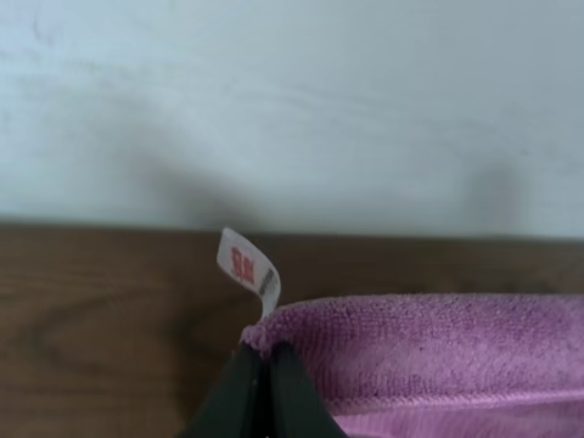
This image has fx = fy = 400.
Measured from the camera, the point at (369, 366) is 12cm away.
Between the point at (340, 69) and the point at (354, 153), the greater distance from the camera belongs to the point at (354, 153).
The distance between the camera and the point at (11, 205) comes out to 35cm.
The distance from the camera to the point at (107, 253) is 35cm.
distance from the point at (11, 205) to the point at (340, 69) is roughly 32cm
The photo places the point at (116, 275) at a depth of 34cm.
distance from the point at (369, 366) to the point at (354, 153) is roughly 30cm
